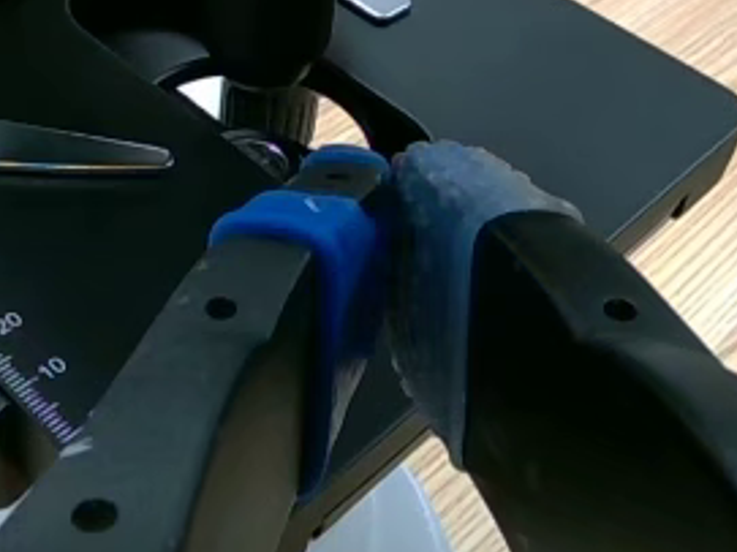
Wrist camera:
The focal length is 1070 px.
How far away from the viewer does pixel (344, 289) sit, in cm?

11 centimetres.

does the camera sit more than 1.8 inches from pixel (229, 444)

Yes.

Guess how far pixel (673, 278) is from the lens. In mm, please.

430 millimetres.

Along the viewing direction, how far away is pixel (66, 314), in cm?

14 centimetres.

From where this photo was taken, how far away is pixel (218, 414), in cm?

8 centimetres.

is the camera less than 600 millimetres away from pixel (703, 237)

Yes.

